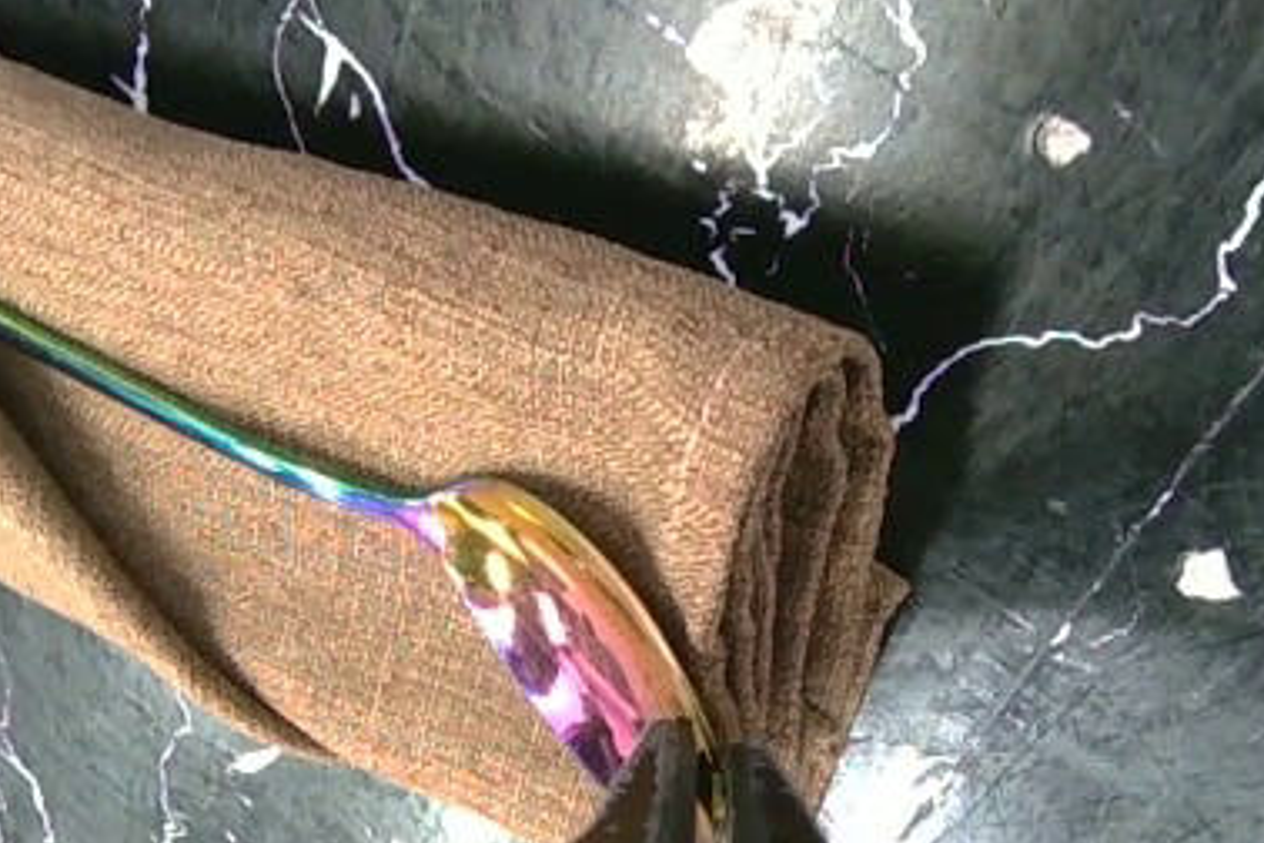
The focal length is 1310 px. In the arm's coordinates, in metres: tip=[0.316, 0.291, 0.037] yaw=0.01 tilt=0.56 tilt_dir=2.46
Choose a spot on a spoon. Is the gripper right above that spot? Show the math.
Spoon: at (583, 647)
Spot straight below the gripper: (710, 766)
Gap right in the picture: about -0.012 m
Gap up in the picture: about 0.017 m
Picture right, in the arm's axes = (cos(yaw), sin(yaw)) = (cos(0.01), sin(0.01)) = (1.000, 0.010)
Picture up, in the arm's axes = (-sin(yaw), cos(yaw)) = (-0.010, 1.000)
Move = gap right * picture right + gap up * picture up = -0.012 * (1.000, 0.010) + 0.017 * (-0.010, 1.000) = (-0.012, 0.017) m
New position = tip + move = (0.316, 0.291) + (-0.012, 0.017) = (0.304, 0.308) m
Length of the move = sqrt((-0.012)^2 + 0.017^2) = 0.021 m
Lined up (within 0.02 m)? 0.021 >= 0.02, so no
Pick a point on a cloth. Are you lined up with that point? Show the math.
Cloth: at (402, 332)
Spot straight below the gripper: (710, 766)
Gap right in the picture: about -0.038 m
Gap up in the picture: about 0.046 m
Picture right, in the arm's axes = (cos(yaw), sin(yaw)) = (cos(0.01), sin(0.01)) = (1.000, 0.010)
Picture up, in the arm's axes = (-sin(yaw), cos(yaw)) = (-0.010, 1.000)
Move = gap right * picture right + gap up * picture up = -0.038 * (1.000, 0.010) + 0.046 * (-0.010, 1.000) = (-0.038, 0.046) m
New position = tip + move = (0.316, 0.291) + (-0.038, 0.046) = (0.278, 0.337) m
Length of the move = sqrt((-0.038)^2 + 0.046^2) = 0.060 m
Lined up (within 0.02 m)? 0.060 >= 0.02, so no
